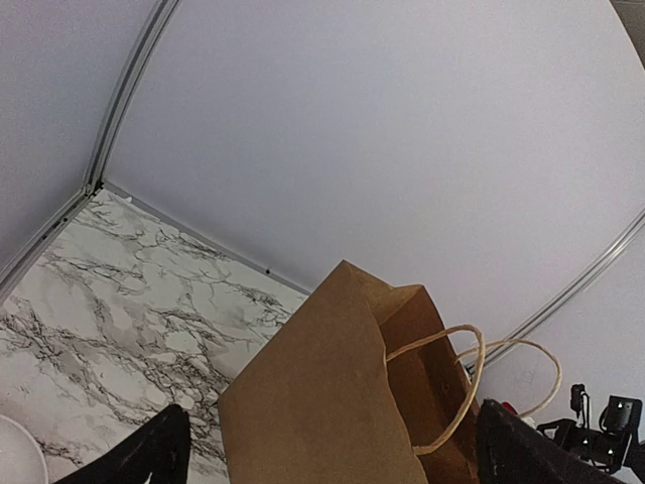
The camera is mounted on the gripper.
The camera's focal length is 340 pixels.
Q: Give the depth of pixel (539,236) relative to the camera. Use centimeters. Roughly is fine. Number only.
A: 74
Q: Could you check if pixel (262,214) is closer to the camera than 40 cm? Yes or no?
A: No.
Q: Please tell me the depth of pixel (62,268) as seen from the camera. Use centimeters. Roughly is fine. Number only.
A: 41
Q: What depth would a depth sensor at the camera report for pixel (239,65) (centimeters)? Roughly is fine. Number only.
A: 51
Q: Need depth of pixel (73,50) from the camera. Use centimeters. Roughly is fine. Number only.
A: 29
